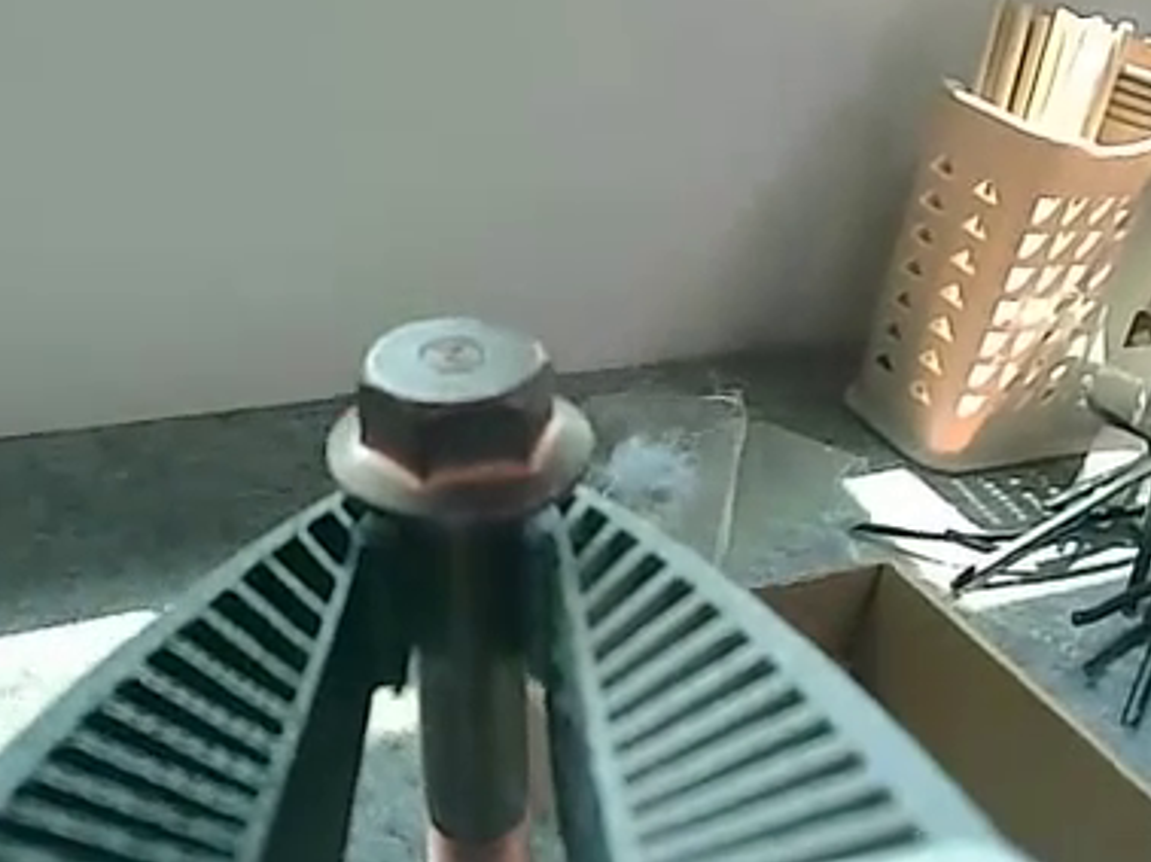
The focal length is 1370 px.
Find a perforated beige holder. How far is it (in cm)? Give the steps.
Location: (1018, 211)
Edges: (897, 246), (1104, 308)
Span in pixels = sqrt((1104 - 897)**2 + (308 - 246)**2) = 216 px
True span ~ 9.2 cm
Depth = focal length * true span / span in pixels = 1370 * 9.2 / 216 = 58.4 cm
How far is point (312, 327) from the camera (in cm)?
55.1
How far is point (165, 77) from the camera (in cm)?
47.5
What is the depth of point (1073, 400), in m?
0.623
